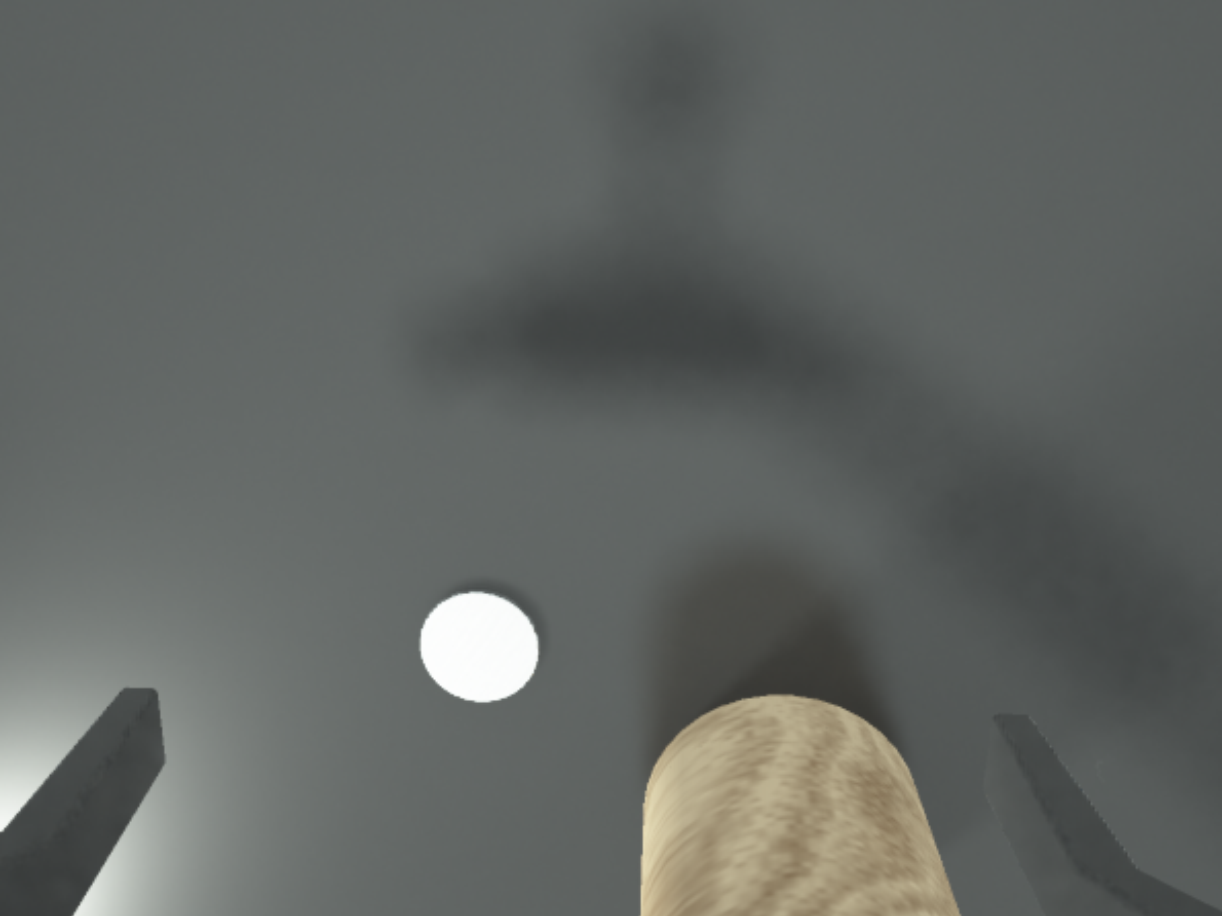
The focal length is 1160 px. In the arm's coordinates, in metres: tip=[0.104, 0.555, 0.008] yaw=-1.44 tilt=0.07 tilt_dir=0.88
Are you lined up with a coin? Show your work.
Coin: pixel (479, 645)
Spot straight below the gripper: (607, 488)
Error right in the image ≈ -0.025 m
Error up in the image ≈ -0.034 m
Image right, in the arm's axes = (cos(yaw), sin(yaw)) = (cos(-1.44), sin(-1.44)) = (0.130, -0.991)
Image up, in the arm's axes = (-sin(yaw), cos(yaw)) = (0.991, 0.130)
Move = error right × image right + error up × image up = -0.025 × (0.130, -0.991) + (-0.034) × (0.991, 0.130) = (-0.037, 0.020) m
New position = tip + move = (0.104, 0.555) + (-0.037, 0.020) = (0.067, 0.575) m
Distance to move = √((-0.037)² + 0.020²) = 0.042 m
Lined up (within 0.02 m)? 0.042 ≥ 0.02, so no
